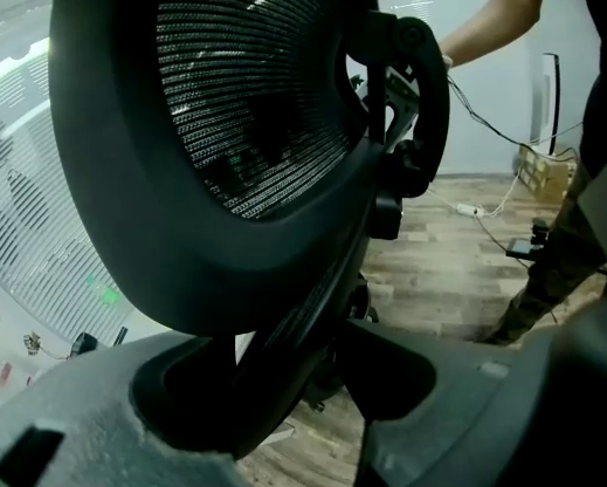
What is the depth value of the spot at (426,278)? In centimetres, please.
97
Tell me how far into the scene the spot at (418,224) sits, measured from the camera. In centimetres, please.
126
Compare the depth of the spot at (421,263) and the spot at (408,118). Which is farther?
spot at (421,263)
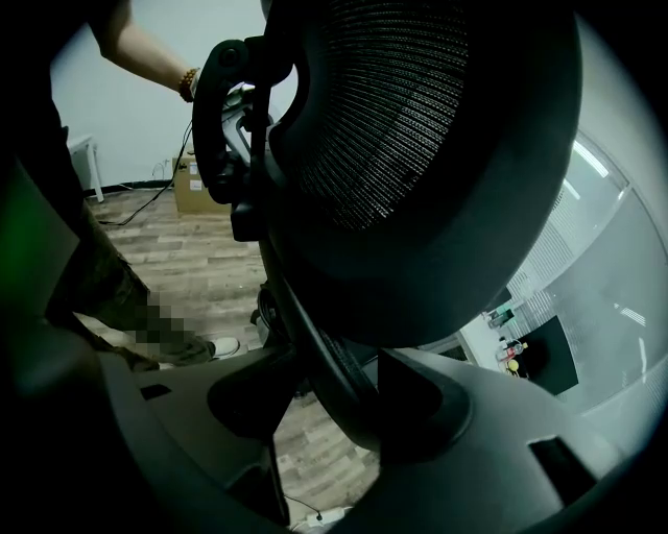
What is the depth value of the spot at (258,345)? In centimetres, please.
86
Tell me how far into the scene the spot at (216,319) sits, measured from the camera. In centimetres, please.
83
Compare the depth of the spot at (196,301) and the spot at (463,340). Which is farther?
spot at (196,301)
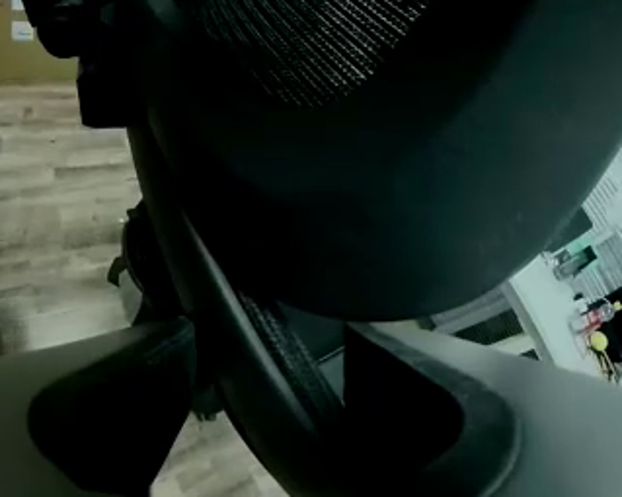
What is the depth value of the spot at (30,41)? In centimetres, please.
75
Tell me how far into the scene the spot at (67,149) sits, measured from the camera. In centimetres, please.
95
